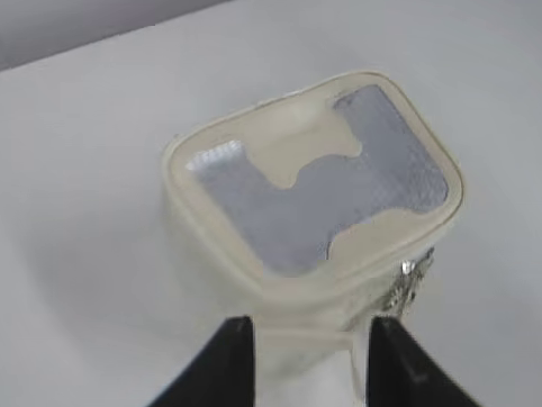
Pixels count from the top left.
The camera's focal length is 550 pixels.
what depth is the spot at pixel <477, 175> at about 21.3 inches
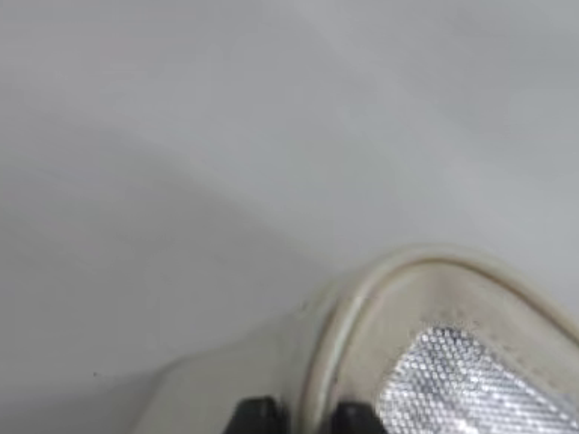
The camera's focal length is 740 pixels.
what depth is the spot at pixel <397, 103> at about 11.8 inches
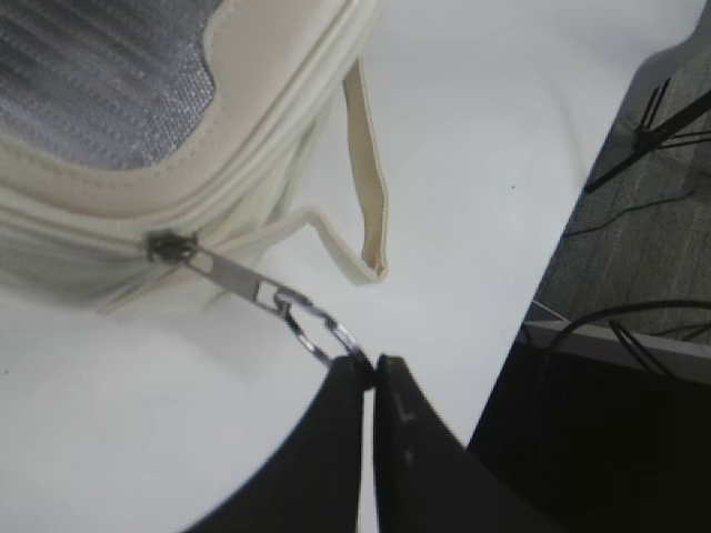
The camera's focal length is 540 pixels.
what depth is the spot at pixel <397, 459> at about 3.1 inches
